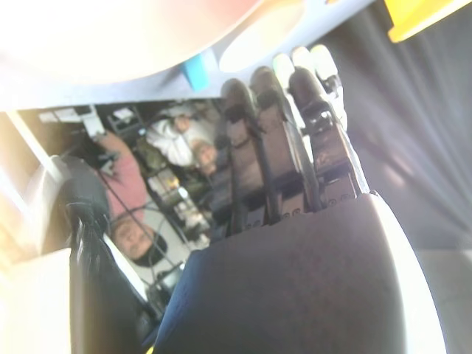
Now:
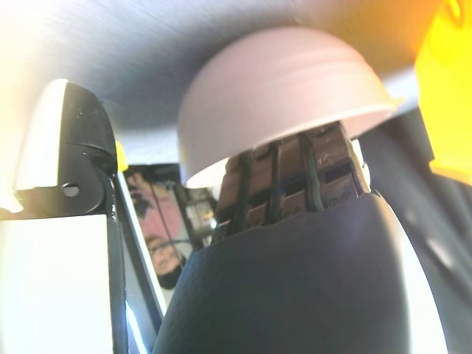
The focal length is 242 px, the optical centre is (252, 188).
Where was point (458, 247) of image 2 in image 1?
[417, 150]
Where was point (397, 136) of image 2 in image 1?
[346, 46]
